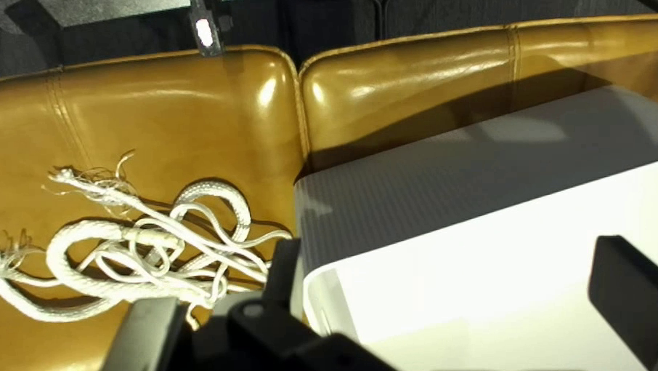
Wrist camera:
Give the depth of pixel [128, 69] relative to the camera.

20.4 in

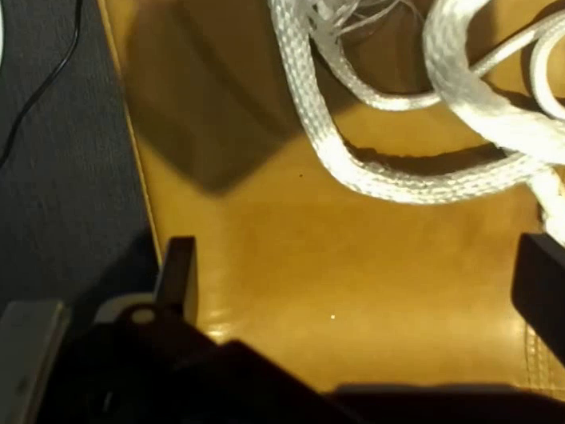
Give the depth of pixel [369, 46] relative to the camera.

10.6 in

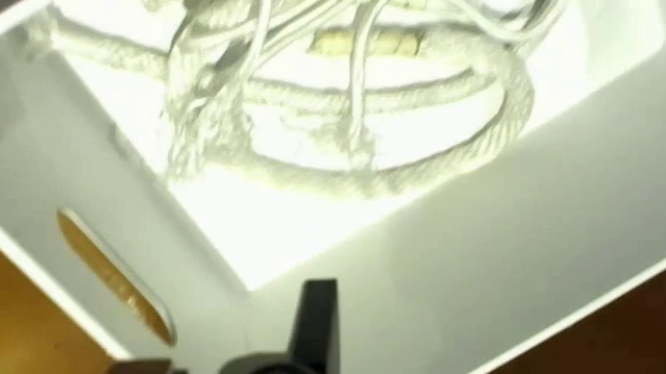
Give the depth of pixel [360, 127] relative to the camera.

19.4 in

